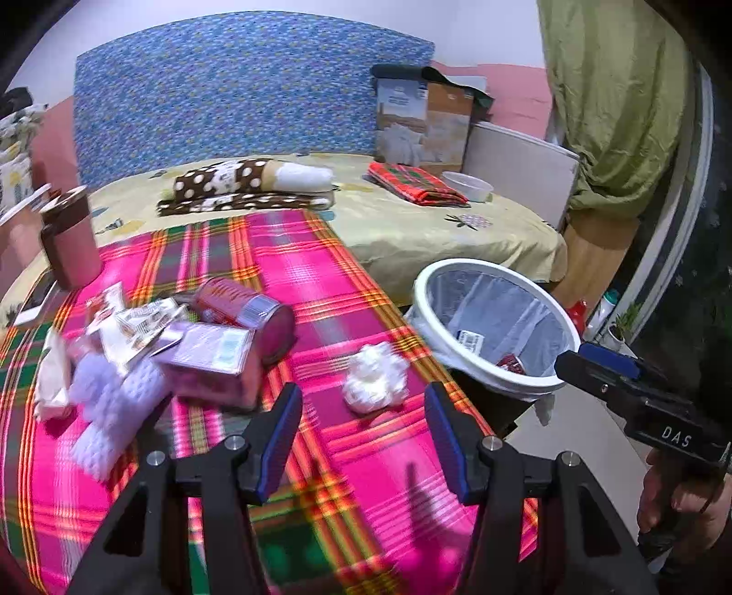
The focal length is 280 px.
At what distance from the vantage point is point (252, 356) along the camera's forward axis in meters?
0.179

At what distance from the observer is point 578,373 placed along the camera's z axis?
0.129 m

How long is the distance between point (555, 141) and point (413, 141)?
668mm

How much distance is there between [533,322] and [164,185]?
1.202m

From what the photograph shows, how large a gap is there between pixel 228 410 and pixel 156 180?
1188mm

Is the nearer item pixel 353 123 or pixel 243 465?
pixel 243 465

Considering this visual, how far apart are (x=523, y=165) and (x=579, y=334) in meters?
0.749

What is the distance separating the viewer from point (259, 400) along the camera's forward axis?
196mm

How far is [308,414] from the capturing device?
0.194 m

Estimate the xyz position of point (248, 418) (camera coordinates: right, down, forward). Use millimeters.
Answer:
(-82, 74, 184)

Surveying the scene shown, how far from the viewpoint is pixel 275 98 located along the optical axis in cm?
100.3

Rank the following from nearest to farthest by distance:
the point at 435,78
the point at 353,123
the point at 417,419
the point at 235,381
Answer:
the point at 235,381, the point at 417,419, the point at 435,78, the point at 353,123

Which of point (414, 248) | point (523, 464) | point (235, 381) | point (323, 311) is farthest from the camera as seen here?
point (414, 248)

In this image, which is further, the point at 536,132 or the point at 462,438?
the point at 536,132

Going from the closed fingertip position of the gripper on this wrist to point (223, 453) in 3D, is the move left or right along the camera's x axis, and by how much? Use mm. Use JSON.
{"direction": "left", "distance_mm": 40}

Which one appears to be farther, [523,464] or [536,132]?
[536,132]

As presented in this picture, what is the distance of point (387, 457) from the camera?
0.577 feet

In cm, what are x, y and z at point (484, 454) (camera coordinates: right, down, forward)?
(3.5, 3.9, 6.9)

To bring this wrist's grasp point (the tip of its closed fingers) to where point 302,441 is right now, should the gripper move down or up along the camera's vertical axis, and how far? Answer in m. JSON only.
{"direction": "down", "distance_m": 0.051}

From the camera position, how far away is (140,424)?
0.147 meters

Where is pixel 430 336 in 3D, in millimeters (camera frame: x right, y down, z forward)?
(68, 20, 278)

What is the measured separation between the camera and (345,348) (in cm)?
24.9

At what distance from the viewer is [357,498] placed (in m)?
0.150

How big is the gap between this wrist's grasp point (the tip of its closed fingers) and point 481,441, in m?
0.068

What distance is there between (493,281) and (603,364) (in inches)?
10.77

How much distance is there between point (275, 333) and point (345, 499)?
13.0 cm

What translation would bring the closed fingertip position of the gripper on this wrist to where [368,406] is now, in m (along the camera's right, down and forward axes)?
(0.004, 0.028, 0.058)
